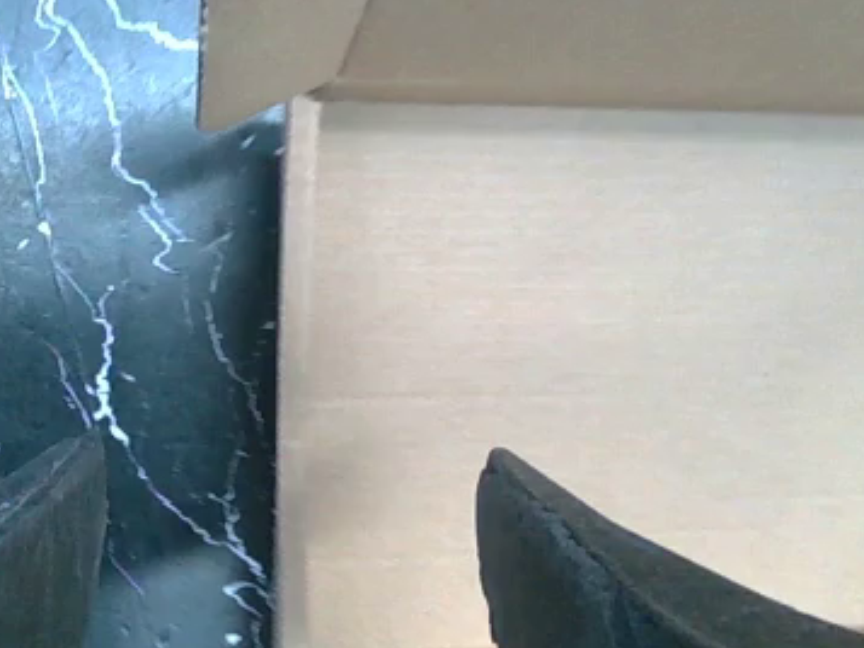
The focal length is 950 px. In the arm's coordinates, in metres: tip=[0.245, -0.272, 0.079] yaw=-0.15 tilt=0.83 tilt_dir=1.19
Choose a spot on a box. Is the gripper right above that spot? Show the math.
Box: at (683, 71)
Spot straight below the gripper: (219, 413)
Offset right in the picture: about 0.079 m
Offset up in the picture: about 0.069 m
Picture right, in the arm's axes = (cos(yaw), sin(yaw)) = (cos(-0.15), sin(-0.15)) = (0.989, -0.149)
Picture up, in the arm's axes = (-sin(yaw), cos(yaw)) = (0.149, 0.989)
Move = offset right * picture right + offset up * picture up = 0.079 * (0.989, -0.149) + 0.069 * (0.149, 0.989) = (0.088, 0.056) m
Goal = tip + move = (0.245, -0.272) + (0.088, 0.056) = (0.333, -0.216) m
Distance to move = sqrt(0.088^2 + 0.056^2) = 0.104 m
Lined up (within 0.02 m)? 0.104 >= 0.02, so no
